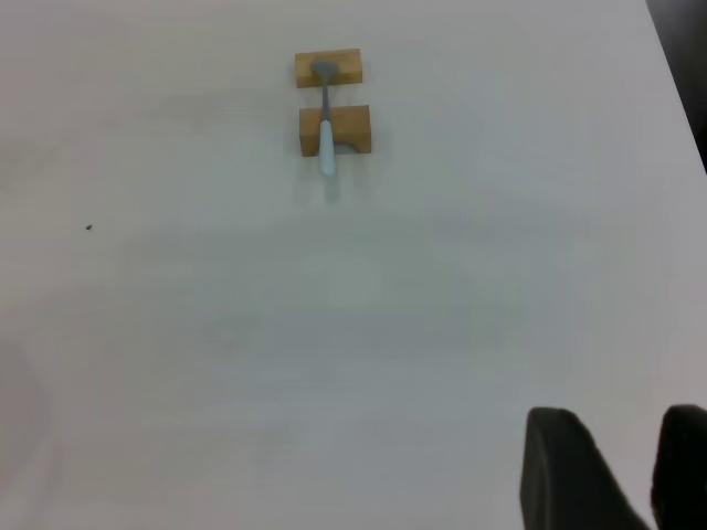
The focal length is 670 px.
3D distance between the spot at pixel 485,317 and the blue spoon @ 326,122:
209 mm
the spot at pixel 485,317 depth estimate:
517 mm
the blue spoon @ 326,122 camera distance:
565 mm
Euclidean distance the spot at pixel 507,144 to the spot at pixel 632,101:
131 mm
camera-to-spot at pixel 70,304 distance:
521 mm
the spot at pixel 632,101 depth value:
626 mm
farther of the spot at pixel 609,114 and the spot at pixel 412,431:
the spot at pixel 609,114
